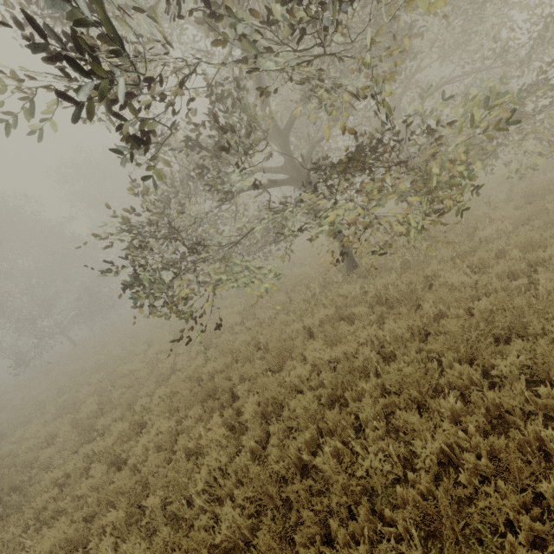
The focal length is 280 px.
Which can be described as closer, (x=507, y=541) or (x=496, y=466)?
(x=507, y=541)

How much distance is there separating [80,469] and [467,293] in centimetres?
1033

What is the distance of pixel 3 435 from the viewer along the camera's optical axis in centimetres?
1316

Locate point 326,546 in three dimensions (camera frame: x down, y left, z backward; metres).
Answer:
(3.29, -0.61, -3.38)

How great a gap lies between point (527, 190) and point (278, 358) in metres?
9.36

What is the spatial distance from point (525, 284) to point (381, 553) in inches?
222

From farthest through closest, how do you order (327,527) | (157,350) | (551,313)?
(157,350) → (551,313) → (327,527)

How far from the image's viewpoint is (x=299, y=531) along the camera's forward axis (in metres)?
3.36

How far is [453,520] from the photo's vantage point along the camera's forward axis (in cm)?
289

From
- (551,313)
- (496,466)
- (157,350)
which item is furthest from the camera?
(157,350)

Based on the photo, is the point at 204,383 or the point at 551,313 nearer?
the point at 551,313

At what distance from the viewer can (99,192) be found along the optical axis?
30.8 meters

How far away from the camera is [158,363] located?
11.8 meters

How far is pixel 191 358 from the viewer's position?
10.5 metres

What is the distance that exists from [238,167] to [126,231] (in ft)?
10.1

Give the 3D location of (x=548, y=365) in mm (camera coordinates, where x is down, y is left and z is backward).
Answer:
(1209, -3697, -3773)

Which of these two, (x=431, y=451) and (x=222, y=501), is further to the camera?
(x=222, y=501)

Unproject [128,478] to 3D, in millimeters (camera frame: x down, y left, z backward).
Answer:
(4198, 3096, -5777)

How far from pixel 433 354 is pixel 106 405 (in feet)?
35.3

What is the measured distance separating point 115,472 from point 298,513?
5.33m

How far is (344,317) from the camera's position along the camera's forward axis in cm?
786

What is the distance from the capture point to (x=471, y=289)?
20.0ft

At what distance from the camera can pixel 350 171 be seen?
5477 millimetres
